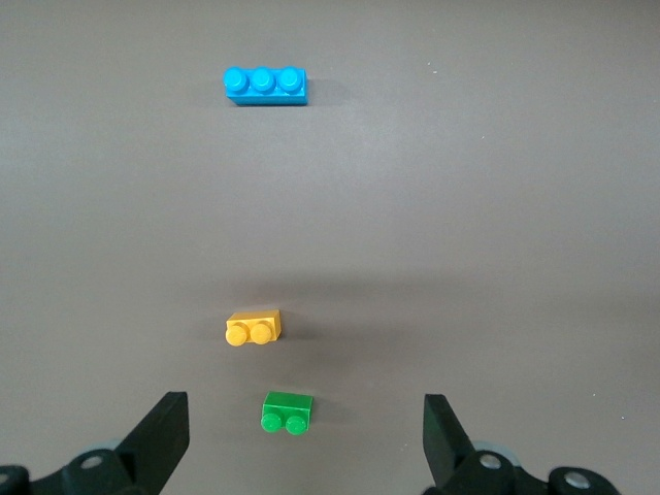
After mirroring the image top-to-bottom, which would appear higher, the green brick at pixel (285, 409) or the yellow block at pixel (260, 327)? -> The green brick
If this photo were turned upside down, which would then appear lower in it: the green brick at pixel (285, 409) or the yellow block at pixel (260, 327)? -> The yellow block
